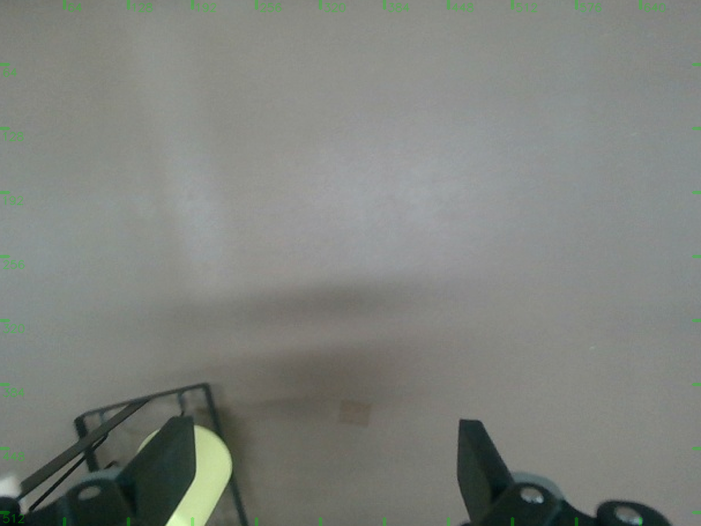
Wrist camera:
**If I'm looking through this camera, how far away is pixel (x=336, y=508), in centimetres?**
44 cm.

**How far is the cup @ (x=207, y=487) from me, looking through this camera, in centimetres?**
33 cm.

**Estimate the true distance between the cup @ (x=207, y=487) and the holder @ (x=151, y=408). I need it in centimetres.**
14 cm.

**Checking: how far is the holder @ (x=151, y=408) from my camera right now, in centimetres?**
44 cm.

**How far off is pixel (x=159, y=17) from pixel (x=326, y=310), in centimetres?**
31 cm.

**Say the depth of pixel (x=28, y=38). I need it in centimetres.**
42 cm.

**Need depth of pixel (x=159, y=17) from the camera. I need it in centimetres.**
42 cm.

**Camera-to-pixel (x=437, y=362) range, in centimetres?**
43 cm.

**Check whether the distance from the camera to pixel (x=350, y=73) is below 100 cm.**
Yep.

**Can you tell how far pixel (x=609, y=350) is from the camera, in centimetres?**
42 cm.

